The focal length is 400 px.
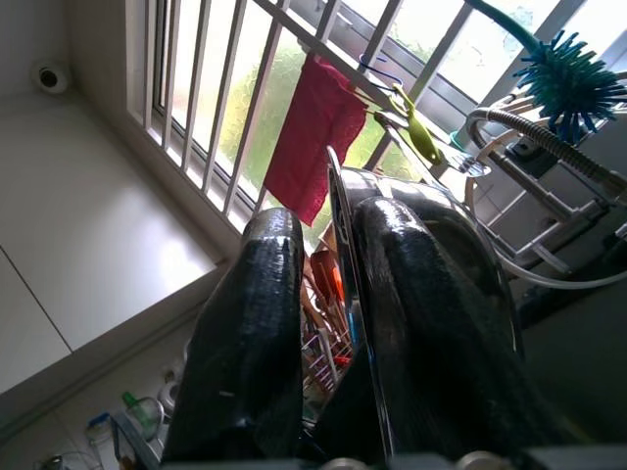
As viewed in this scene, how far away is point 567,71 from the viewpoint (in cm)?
32.5

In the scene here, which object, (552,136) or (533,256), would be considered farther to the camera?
(533,256)

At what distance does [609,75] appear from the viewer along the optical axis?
30.7cm

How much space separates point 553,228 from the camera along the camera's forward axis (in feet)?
1.612

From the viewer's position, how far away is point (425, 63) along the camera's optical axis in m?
0.743

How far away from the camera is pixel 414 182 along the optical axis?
0.152 meters

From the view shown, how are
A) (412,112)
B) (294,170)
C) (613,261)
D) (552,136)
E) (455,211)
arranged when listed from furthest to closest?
(294,170), (412,112), (613,261), (552,136), (455,211)

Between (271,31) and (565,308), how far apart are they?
78.6cm

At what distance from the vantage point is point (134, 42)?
124.2 cm

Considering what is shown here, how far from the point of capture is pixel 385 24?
27.38 inches

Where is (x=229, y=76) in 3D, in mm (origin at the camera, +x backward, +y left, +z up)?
(-1096, 232, 433)

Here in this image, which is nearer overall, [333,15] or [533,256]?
[533,256]

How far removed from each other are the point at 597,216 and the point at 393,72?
476 mm

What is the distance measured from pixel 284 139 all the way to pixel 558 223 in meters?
0.697

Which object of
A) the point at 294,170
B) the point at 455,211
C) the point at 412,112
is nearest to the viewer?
the point at 455,211

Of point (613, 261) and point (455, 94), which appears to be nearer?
point (613, 261)

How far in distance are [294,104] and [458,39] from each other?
1.267ft

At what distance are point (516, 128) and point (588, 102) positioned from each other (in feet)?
0.237

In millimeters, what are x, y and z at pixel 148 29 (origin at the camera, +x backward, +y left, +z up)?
(-1205, 508, 624)

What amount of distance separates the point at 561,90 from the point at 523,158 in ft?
0.493

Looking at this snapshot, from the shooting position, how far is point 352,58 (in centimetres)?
79.9

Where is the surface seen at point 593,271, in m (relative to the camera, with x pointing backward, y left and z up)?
(-0.488, -0.352, -0.051)

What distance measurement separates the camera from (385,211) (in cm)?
8.4
